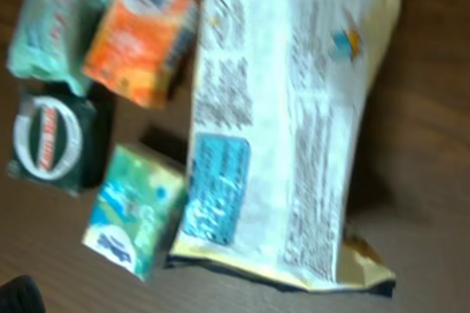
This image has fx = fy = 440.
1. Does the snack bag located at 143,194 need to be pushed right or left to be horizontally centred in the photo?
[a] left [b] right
b
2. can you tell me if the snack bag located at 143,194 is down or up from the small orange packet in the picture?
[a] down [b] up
a
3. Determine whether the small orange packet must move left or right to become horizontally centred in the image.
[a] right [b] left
a
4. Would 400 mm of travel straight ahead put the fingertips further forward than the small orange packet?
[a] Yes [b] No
a
